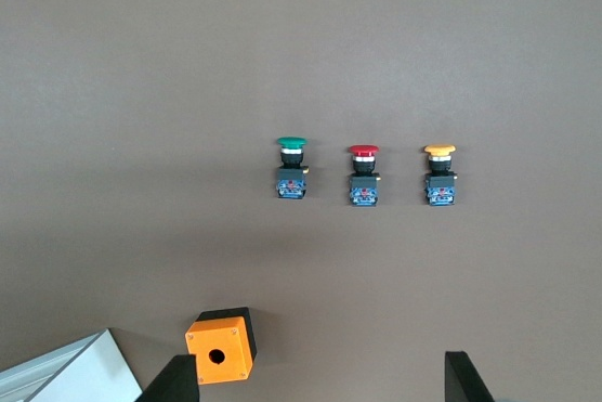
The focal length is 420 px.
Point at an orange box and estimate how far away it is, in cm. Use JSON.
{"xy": [220, 338], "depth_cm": 55.9}
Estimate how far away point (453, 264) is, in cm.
60.3
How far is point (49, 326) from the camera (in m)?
0.623
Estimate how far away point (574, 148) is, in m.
0.567
